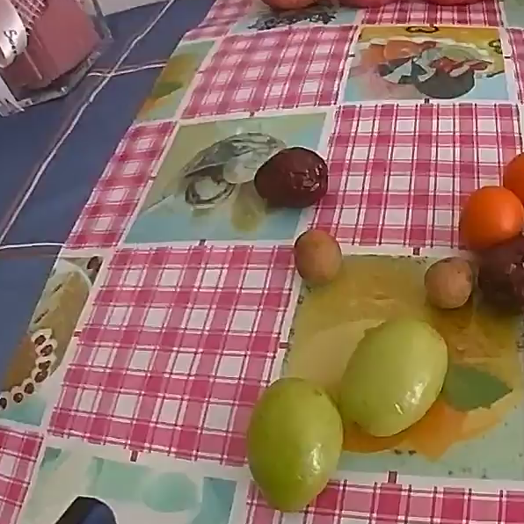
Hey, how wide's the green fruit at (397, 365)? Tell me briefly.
Probably around 3.8 centimetres.
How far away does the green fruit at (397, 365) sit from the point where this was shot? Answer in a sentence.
It's roughly 21.1 centimetres from the lens.
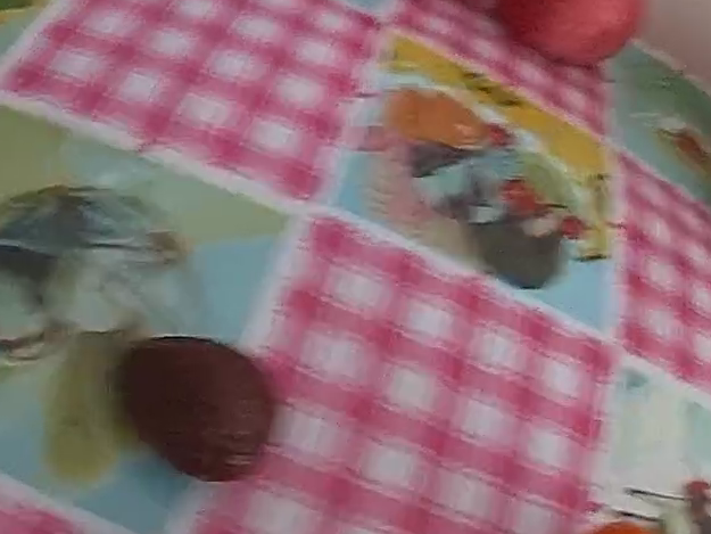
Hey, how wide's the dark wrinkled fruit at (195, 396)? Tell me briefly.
Probably around 4.2 centimetres.
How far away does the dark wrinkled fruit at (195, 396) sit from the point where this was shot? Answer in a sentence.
It's roughly 16.8 centimetres from the lens.
